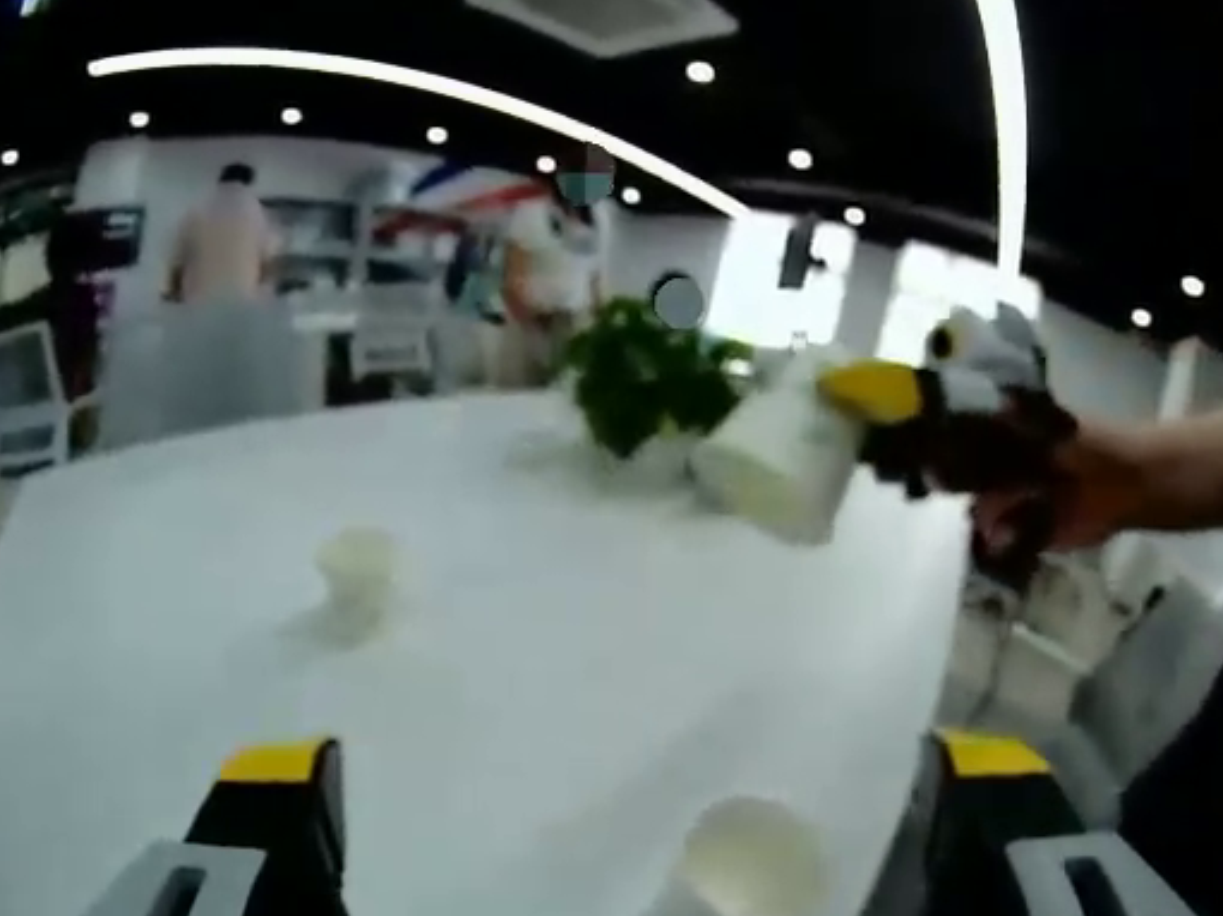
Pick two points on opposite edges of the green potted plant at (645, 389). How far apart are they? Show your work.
Physical size: about 22.5 cm
Opposite edges: (614, 456), (673, 330)
Size in pixels = sqrt((673 - 614)^2 + (456 - 330)^2) = 139 px
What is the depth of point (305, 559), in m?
0.49
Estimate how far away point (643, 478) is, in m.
0.87
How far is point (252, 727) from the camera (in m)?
0.28
